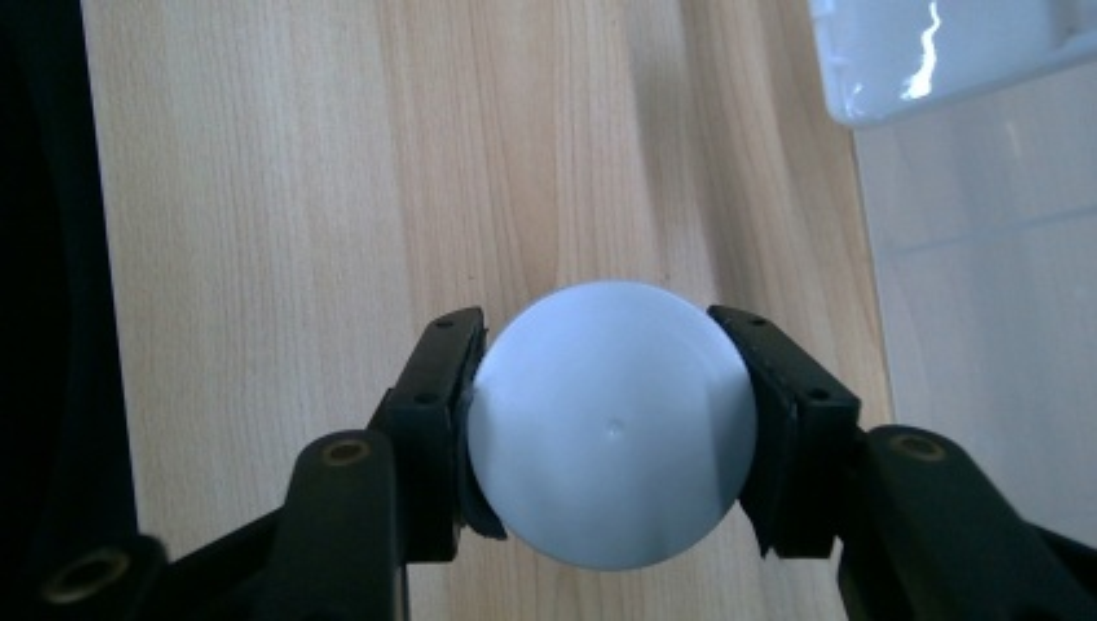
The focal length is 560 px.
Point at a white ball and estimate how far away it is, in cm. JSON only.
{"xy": [614, 420], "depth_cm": 7.8}
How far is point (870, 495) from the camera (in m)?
0.064
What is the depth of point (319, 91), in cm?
16.7
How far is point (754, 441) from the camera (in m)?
0.080
